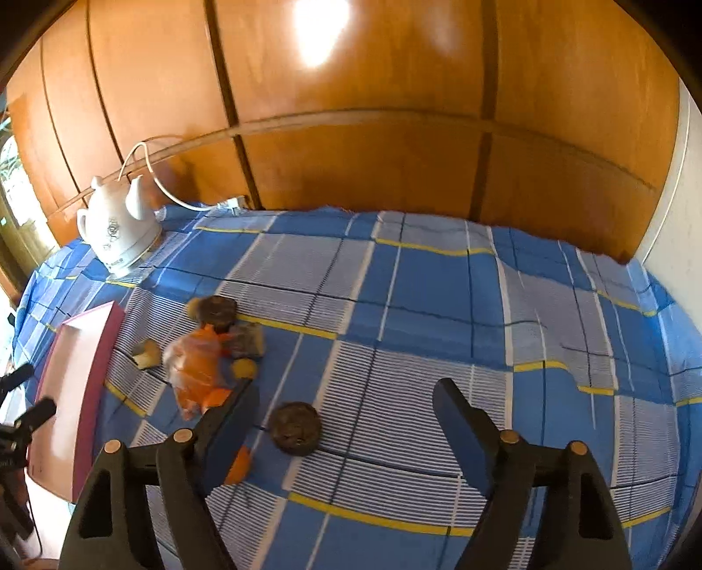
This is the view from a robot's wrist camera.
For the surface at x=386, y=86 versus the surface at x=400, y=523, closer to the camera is the surface at x=400, y=523.
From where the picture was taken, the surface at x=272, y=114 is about 32 cm away.
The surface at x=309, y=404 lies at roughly 23 cm from the camera.
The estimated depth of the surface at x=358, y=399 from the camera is 23 cm.
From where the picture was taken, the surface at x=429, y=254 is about 33 cm away.
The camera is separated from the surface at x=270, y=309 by 30 cm.
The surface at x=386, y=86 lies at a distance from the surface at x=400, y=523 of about 47 cm.
